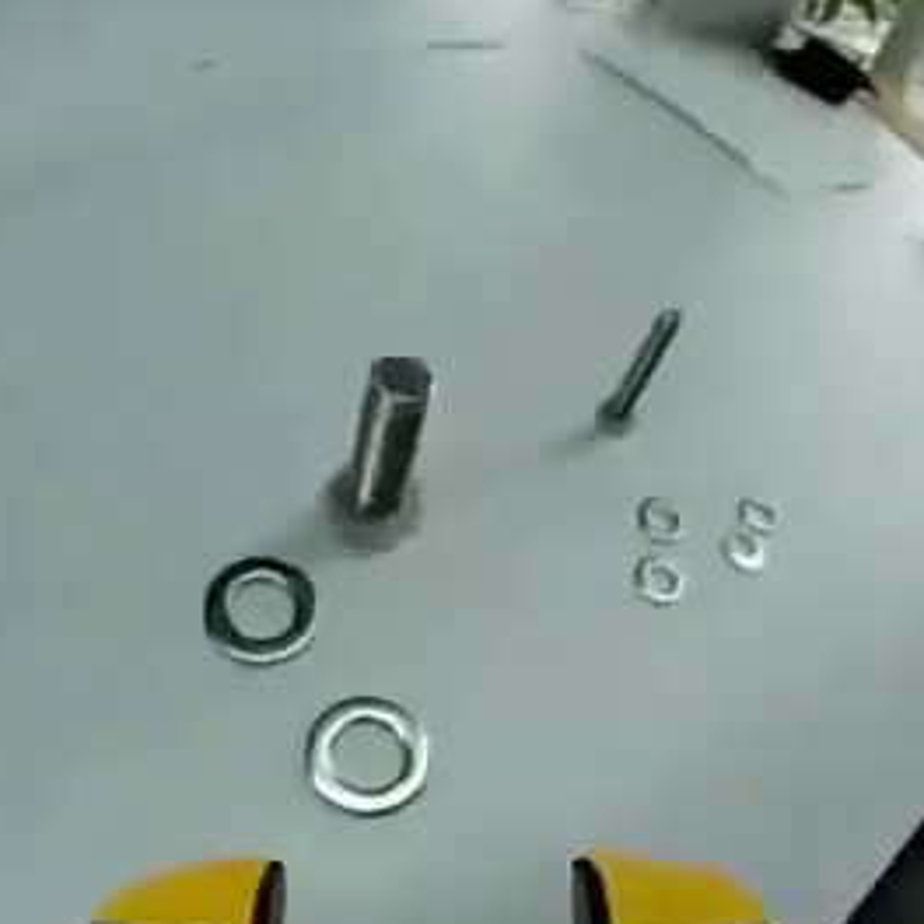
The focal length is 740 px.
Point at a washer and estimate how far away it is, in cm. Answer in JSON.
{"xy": [365, 803], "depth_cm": 20.5}
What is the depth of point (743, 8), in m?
0.67
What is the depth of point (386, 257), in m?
0.33
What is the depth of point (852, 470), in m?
0.32
